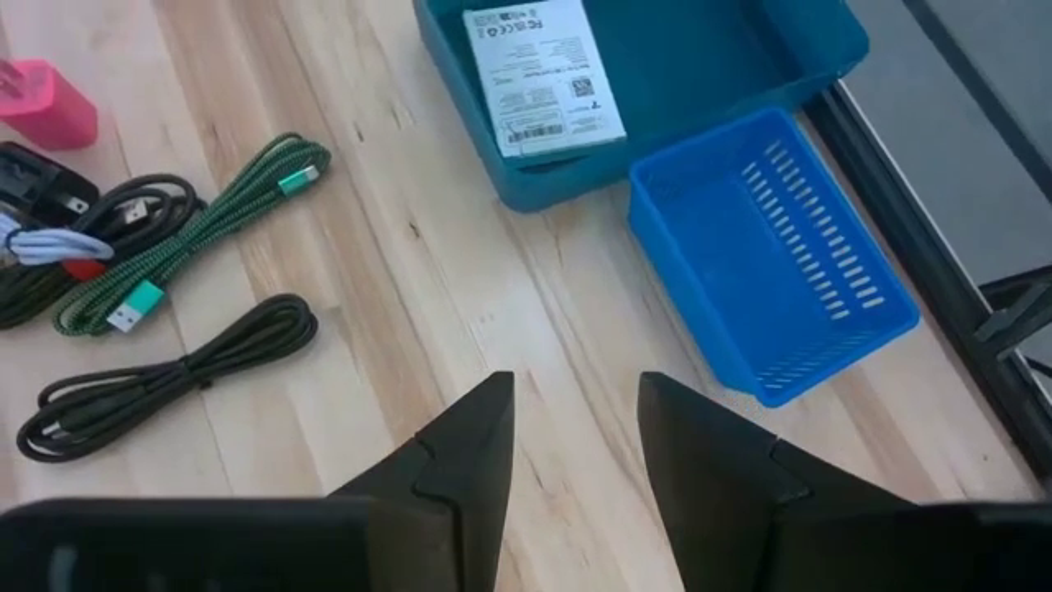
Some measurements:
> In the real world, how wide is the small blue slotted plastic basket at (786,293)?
Close to 118 mm.
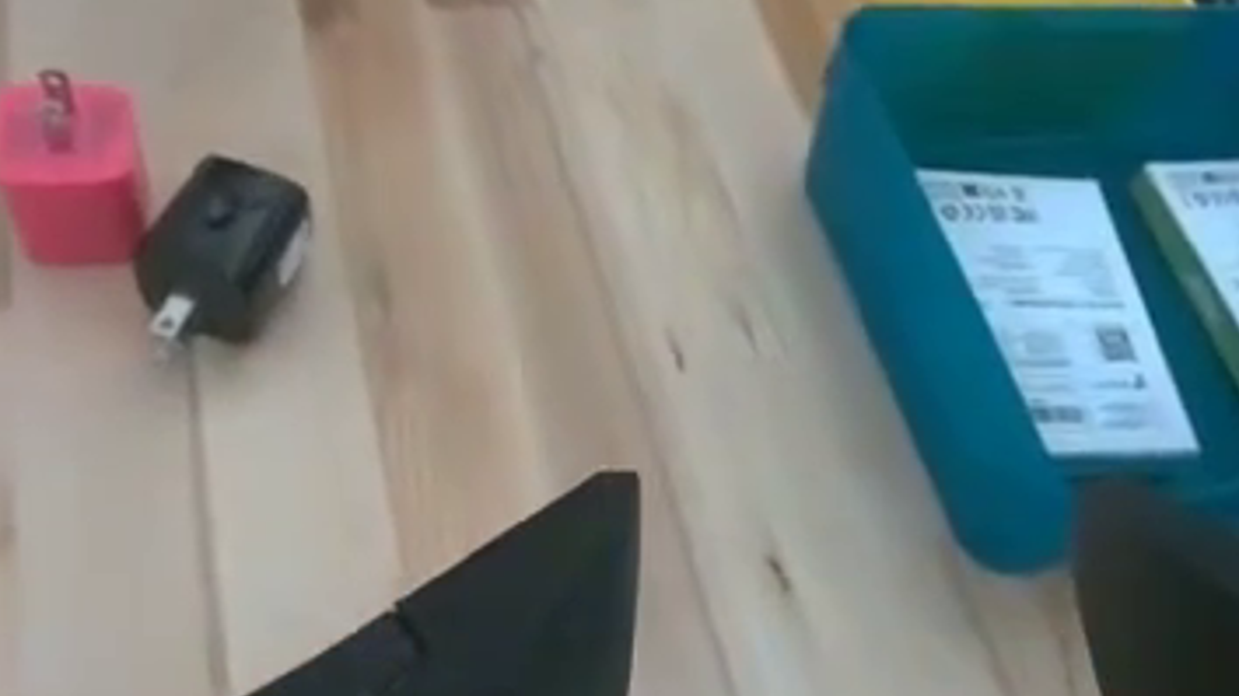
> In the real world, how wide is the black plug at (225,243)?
Close to 36 mm.
